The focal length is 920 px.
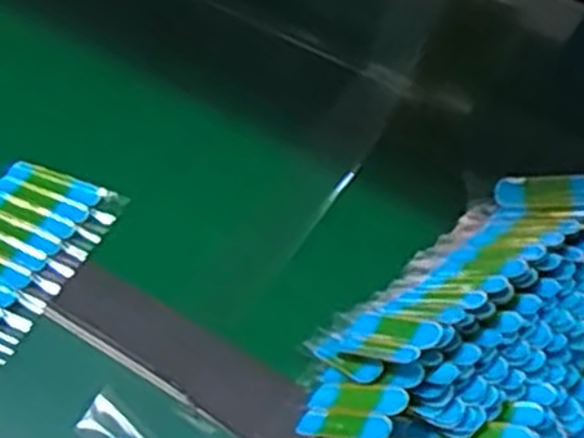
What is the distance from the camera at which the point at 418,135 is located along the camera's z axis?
858 mm

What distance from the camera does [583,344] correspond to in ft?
1.49

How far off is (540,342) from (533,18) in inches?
17.89

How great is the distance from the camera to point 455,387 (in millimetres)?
426

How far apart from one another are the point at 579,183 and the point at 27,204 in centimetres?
31.2

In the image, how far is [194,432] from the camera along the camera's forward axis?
18.07 inches

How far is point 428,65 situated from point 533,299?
1.431 feet

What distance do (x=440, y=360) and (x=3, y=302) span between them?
0.774 ft

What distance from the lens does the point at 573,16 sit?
81.6 centimetres

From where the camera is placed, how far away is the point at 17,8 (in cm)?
94.5

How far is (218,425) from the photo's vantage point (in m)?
0.47

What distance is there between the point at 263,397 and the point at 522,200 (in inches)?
7.28

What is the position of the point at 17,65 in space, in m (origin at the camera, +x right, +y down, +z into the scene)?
(-0.291, -0.162, 0.969)

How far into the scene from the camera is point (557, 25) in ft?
2.69

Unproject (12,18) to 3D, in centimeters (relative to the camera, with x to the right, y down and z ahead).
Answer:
(-28.7, -20.4, 94.3)

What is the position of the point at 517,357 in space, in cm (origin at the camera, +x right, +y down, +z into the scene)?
(10.6, 6.6, 44.1)

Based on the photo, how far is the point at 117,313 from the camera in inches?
19.56
